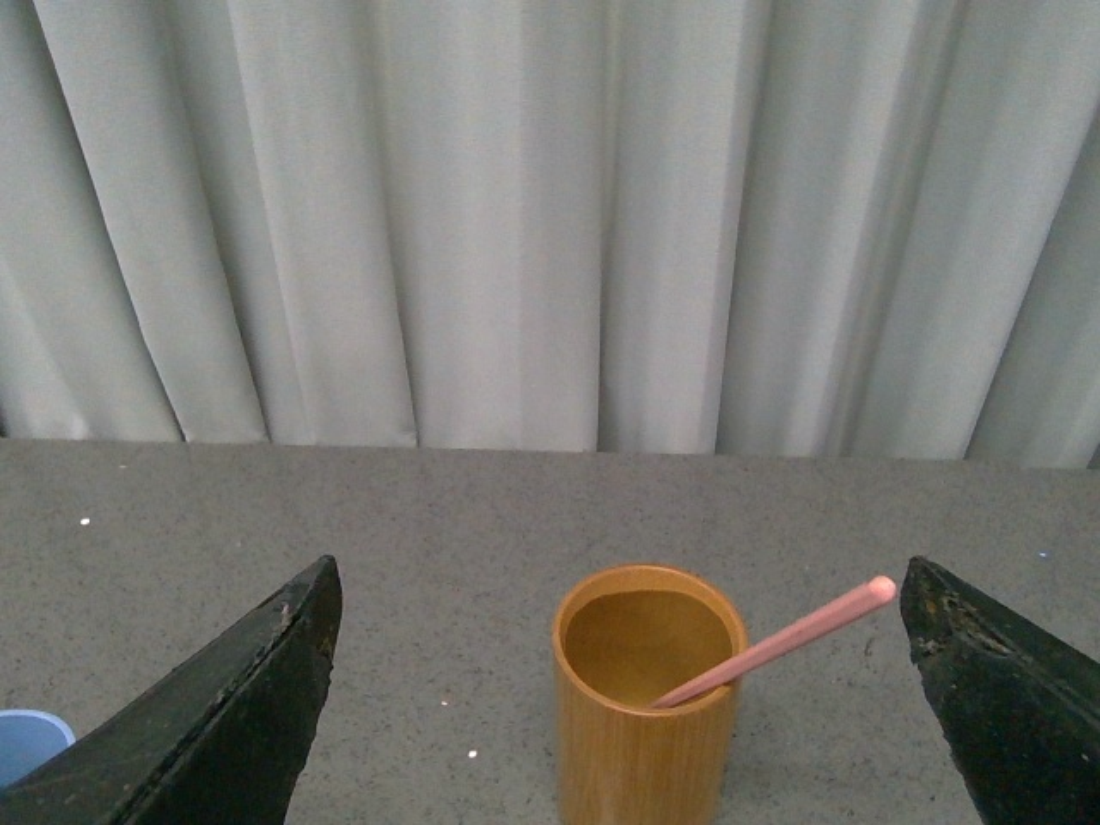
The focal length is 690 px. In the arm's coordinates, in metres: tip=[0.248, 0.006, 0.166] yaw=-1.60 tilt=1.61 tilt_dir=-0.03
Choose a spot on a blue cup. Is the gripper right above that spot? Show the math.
Blue cup: pixel (31, 734)
Spot straight below the gripper: below the picture
Gap right in the picture ≈ -0.224 m
Gap up in the picture ≈ 0.105 m
Picture right, in the arm's axes = (cos(yaw), sin(yaw)) = (cos(-1.60), sin(-1.60)) = (-0.029, -1.000)
Picture up, in the arm's axes = (-sin(yaw), cos(yaw)) = (1.000, -0.029)
Move = gap right × picture right + gap up × picture up = -0.224 × (-0.029, -1.000) + 0.105 × (1.000, -0.029) = (0.111, 0.221) m
Target = tip + move = (0.248, 0.006) + (0.111, 0.221) = (0.359, 0.227) m
Length of the move = √(0.111² + 0.221²) = 0.247 m
Lined up (within 0.02 m)? 0.247 ≥ 0.02, so no
